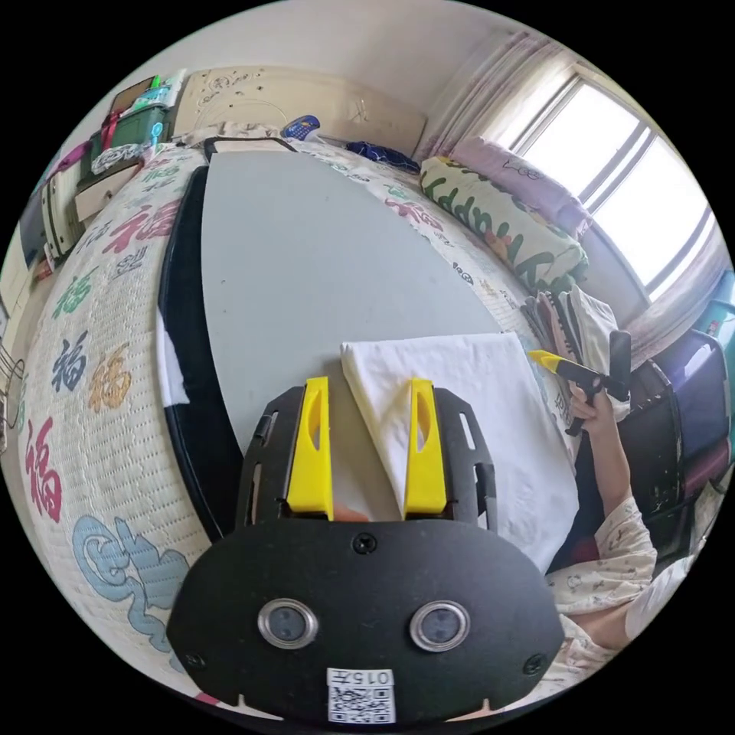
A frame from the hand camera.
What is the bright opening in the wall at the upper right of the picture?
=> A window
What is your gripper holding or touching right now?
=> Your yellow-tipped jaws are open around the edge of a folded white cloth, but they don't clearly have a grip on it.
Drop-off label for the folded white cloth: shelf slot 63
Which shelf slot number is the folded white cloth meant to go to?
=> The folded white cloth should go to shelf slot 63.
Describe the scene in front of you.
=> You are over a bed with a pale quilted cover decorated with colourful Chinese characters, and a large grey board lies on it with a folded white cloth on top. A person on the right holds another yellow-tipped gripper, near a stack of folded clothes. Folded bedding sits by a curtained window, and boxes and other items are piled at the far left.
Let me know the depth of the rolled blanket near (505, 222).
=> about 83.4 cm
